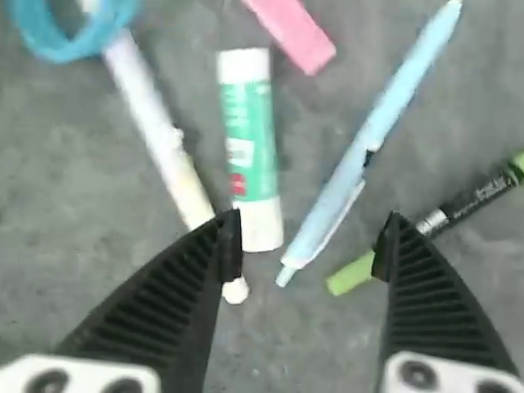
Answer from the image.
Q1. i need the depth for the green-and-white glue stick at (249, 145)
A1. approximately 18.2 cm

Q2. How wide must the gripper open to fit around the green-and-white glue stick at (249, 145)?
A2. approximately 2.1 cm

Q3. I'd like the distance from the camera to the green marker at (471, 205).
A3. approximately 20.4 cm

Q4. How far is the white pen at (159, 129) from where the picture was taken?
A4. approximately 18.7 cm

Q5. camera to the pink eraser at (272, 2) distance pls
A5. approximately 18.2 cm

